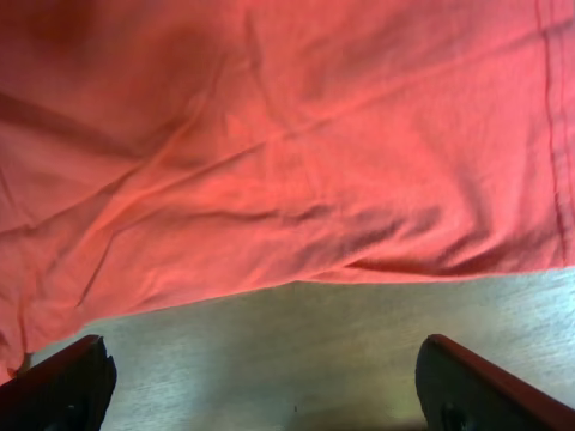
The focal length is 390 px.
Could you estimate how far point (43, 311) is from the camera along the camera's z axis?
0.30 meters

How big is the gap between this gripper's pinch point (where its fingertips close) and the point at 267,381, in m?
0.20

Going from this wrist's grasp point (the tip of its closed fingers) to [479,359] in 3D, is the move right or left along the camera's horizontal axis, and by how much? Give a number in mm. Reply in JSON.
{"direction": "right", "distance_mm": 44}

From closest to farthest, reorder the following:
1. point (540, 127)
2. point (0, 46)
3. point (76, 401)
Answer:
1. point (76, 401)
2. point (540, 127)
3. point (0, 46)

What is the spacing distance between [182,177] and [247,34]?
94mm

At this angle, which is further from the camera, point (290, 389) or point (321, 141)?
point (290, 389)

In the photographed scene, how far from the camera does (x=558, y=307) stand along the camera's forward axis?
8.95 inches

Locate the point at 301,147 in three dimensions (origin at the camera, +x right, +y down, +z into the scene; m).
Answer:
(0.008, -0.039, 0.226)

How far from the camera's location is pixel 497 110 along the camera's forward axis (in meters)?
0.20

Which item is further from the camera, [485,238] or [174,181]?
[174,181]

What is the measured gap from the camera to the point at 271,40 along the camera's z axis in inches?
8.40

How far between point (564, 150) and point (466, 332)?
0.377ft

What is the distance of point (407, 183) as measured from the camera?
0.726 ft

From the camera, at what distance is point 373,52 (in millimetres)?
206

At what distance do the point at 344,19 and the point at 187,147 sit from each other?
0.12 metres

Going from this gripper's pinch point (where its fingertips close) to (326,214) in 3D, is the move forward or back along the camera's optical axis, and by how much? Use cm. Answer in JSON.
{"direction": "forward", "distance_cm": 13.9}

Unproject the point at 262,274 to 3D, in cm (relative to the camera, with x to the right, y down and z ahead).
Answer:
(-1.6, 3.8, 24.9)

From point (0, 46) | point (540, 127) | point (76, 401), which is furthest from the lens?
point (0, 46)

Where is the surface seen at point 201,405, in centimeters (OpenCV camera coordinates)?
(-6.7, 14.9, 29.9)

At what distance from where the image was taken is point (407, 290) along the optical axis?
0.24 m

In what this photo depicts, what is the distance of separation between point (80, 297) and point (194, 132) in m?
0.16

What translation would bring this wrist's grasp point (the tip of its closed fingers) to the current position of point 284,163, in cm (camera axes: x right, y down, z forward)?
(0.4, -6.5, 13.6)

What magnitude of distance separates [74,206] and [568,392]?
0.34 m

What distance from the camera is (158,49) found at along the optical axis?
227 millimetres

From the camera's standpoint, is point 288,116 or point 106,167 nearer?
point 288,116

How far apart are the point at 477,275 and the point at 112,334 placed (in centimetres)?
26.3

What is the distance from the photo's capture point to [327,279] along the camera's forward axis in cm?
24.2
